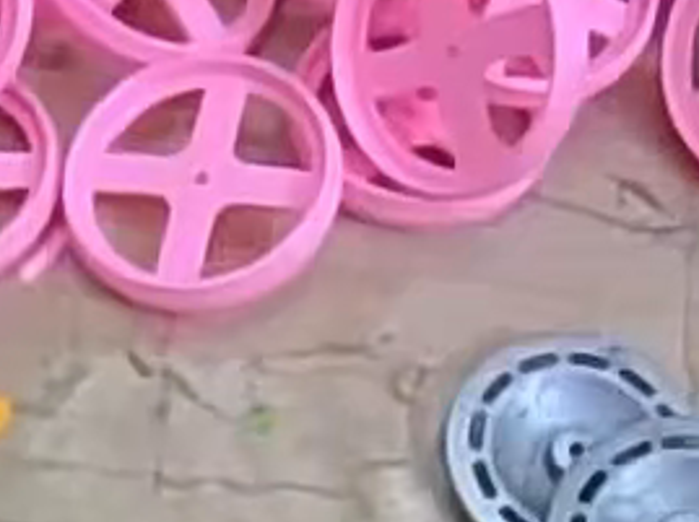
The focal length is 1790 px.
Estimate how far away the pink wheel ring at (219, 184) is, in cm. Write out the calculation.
Edge pixels: (61, 181), (344, 181)
True size ≈ 6.6 cm
Size in pixels = 344 - 61 = 283 px
Depth = focal length * true size / size in pixels = 1790 * 6.6 / 283 = 41.7 cm
